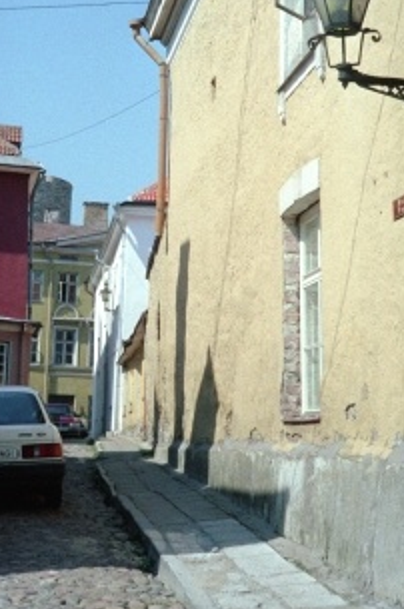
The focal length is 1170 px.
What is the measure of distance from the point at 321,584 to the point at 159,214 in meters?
10.5

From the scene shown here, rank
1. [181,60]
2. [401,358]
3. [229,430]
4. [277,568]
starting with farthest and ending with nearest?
[181,60] > [229,430] > [277,568] > [401,358]

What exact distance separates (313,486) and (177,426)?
727 centimetres

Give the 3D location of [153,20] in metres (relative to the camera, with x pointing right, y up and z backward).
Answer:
(-0.67, 3.94, -15.98)

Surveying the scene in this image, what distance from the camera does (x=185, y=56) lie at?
14692 millimetres

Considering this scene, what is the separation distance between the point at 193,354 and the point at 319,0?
306 inches

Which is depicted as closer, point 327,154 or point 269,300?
point 327,154

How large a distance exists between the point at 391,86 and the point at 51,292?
3498 centimetres

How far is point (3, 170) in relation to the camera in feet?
62.0

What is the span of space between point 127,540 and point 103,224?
30409 mm

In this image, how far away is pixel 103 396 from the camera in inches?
1373

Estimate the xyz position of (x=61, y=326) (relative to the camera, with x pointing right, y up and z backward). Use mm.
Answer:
(-4978, -775, -41465)

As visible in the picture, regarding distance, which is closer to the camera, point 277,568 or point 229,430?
point 277,568

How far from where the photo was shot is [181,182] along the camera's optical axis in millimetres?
14757

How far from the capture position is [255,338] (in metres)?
10.1

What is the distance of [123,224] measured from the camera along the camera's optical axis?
26139 millimetres

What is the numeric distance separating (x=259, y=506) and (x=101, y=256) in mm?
26000

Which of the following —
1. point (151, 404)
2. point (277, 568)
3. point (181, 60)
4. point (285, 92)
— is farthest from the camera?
point (151, 404)

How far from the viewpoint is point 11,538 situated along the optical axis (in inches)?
364

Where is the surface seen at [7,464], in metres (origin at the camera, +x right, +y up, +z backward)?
(-1.75, -1.43, -10.66)

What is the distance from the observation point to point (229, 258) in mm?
11373

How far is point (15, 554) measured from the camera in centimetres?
846

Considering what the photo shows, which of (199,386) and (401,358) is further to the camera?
(199,386)
